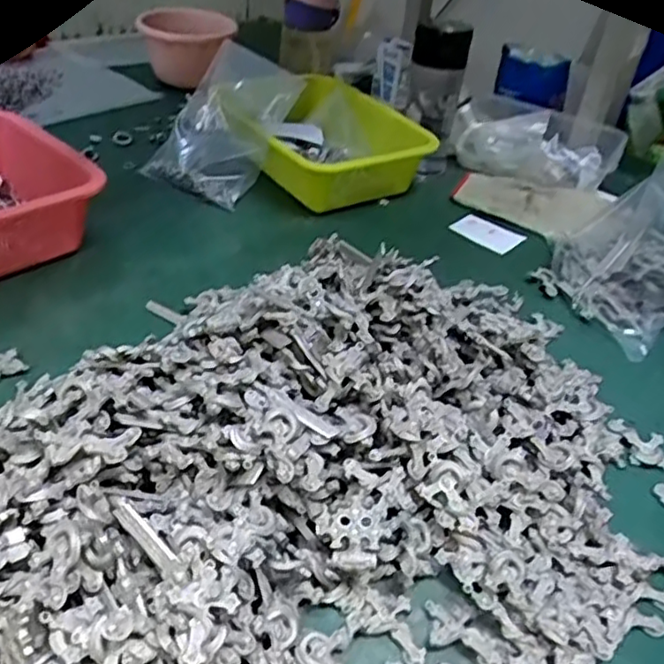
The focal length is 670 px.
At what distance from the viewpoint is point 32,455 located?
1.273 feet

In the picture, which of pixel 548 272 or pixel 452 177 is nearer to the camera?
pixel 548 272

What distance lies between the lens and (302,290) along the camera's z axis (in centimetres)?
47.5

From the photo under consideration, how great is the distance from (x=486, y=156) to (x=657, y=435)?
1.874ft

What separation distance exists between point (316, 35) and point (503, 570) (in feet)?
2.741

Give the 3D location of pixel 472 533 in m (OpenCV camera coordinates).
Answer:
(0.085, 0.122, 0.404)

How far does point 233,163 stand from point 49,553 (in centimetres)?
54.7

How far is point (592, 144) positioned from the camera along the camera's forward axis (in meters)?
1.010

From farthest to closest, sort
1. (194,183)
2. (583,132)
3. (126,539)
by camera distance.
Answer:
(583,132)
(194,183)
(126,539)

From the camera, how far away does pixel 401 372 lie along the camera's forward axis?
0.446 metres

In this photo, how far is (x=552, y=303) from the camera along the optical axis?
0.674 meters

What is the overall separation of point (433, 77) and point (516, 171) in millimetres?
200

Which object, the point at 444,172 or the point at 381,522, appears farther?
the point at 444,172

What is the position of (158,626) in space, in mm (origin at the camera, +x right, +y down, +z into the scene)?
(-84, 143, 325)

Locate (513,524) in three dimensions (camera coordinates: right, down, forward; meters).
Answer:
(0.112, 0.119, 0.414)

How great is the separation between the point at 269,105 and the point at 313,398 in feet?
1.506

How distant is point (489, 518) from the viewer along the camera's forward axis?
0.416 metres

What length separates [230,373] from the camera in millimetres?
435

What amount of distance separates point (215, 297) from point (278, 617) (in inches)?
12.39

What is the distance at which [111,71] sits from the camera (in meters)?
1.080

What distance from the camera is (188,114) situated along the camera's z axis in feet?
2.719

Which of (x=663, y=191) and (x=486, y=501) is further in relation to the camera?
(x=663, y=191)

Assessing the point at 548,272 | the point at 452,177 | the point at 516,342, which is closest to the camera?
the point at 516,342
